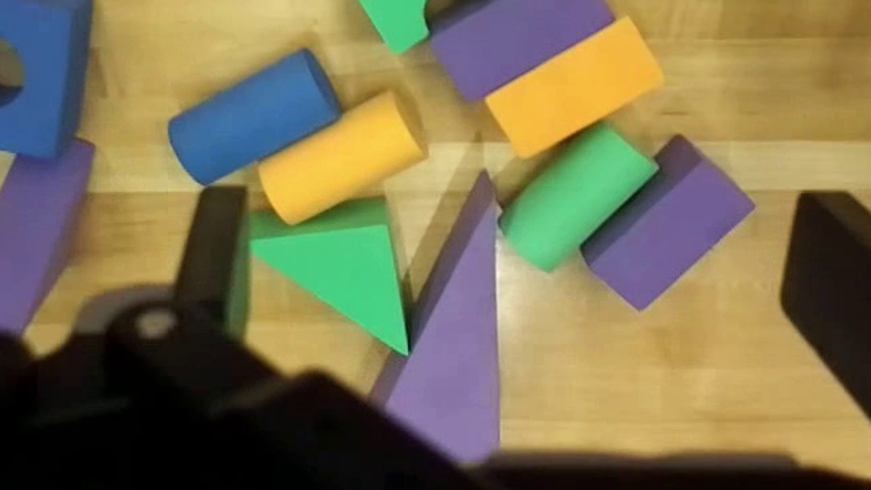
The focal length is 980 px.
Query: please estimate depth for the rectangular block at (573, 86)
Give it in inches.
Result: 17.5
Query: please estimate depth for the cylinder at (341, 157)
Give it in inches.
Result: 18.1
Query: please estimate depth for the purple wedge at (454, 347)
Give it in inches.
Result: 19.7
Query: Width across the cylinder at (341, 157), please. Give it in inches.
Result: 1.4
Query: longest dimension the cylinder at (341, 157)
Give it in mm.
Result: 79
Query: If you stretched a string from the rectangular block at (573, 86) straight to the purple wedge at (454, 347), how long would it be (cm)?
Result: 14.9
